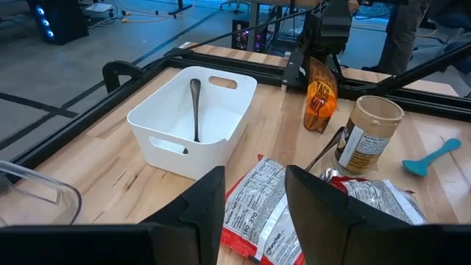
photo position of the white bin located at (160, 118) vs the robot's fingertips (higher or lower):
higher
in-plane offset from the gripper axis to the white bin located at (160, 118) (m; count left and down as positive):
+0.135, +0.052
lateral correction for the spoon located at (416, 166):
right
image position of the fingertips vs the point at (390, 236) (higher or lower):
higher
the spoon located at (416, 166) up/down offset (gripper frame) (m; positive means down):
+0.117
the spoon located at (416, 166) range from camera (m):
0.368
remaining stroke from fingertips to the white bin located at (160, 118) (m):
0.277
